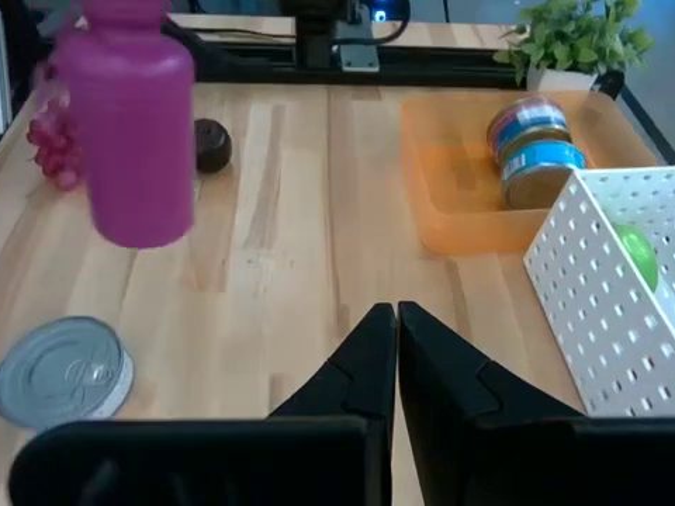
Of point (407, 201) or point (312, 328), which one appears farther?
point (407, 201)

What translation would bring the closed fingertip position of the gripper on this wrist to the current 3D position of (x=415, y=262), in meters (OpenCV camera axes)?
(0.060, -0.009, 0.337)

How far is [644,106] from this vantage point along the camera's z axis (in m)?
2.109

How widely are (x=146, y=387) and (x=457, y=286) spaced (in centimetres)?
28.0

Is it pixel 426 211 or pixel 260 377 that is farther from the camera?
pixel 426 211

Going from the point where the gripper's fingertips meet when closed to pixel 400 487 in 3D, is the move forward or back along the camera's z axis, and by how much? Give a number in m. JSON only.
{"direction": "forward", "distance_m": 0.216}

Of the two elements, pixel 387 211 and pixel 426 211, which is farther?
pixel 387 211

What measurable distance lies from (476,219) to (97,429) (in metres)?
0.393

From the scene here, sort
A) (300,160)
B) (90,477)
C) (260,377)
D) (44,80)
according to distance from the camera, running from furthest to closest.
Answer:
(44,80), (300,160), (260,377), (90,477)

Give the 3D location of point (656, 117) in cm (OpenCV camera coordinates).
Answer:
(150.0, -63.9, 205.4)

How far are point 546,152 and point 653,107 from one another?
2.221 m

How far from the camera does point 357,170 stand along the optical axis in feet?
1.712

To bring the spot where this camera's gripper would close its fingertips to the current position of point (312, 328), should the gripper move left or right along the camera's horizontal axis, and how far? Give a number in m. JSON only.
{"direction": "left", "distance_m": 0.037}

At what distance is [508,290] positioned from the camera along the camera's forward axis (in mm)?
427

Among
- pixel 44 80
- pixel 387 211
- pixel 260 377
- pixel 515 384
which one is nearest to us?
pixel 515 384

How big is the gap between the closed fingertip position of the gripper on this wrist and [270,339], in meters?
0.297

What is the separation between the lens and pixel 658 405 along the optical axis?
0.915ft

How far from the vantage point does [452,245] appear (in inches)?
17.17

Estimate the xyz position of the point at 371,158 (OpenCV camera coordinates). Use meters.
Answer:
(0.041, -0.111, 0.534)

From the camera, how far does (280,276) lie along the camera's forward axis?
43.1 centimetres

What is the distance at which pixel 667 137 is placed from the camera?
196.5 centimetres

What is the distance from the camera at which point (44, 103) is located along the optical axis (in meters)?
0.577

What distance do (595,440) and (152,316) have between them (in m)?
0.411

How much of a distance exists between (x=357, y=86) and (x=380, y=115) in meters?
0.072

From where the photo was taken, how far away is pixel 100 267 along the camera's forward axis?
0.431m

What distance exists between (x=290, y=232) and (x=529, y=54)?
357 millimetres

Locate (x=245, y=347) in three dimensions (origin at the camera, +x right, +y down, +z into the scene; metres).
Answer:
(-0.076, 0.079, 0.387)
